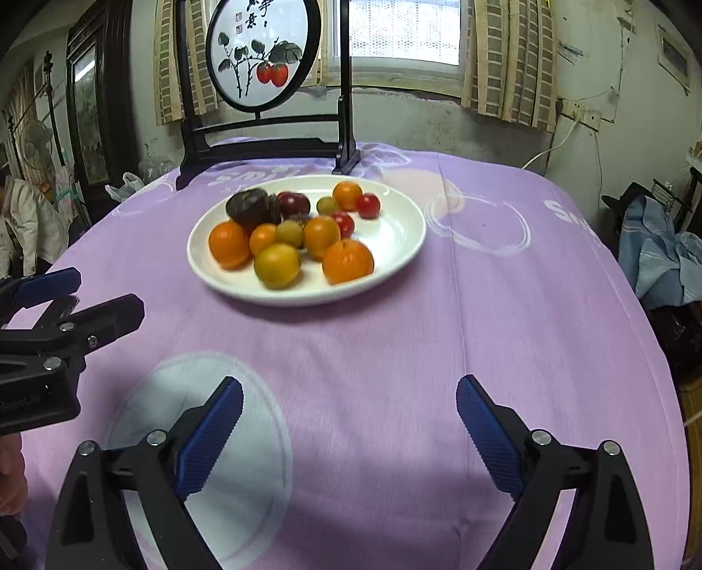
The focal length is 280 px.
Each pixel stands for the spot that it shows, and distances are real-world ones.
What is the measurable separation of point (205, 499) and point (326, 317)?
0.545ft

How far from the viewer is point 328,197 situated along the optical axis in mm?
329

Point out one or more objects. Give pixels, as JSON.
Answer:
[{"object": "white jacket", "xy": [21, 222]}]

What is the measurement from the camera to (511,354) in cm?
19.2

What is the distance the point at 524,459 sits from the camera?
0.190 feet

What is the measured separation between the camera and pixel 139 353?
0.640ft

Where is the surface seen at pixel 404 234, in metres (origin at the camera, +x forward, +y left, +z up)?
(0.299, -0.058, 0.055)

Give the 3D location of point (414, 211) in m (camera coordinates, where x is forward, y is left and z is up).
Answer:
(0.307, -0.071, 0.084)

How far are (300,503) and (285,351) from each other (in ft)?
0.362

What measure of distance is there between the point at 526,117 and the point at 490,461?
986 mm

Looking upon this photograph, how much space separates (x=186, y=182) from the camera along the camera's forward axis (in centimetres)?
49.7

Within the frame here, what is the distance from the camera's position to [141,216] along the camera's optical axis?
1.270 feet

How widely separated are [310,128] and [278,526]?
119.8 cm

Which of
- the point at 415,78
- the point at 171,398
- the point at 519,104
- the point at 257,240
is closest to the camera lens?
the point at 171,398

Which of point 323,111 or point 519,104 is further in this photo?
point 323,111

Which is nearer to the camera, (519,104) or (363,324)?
(363,324)

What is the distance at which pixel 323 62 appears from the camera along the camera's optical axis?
82.3 centimetres

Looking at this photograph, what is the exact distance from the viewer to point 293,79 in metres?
0.352
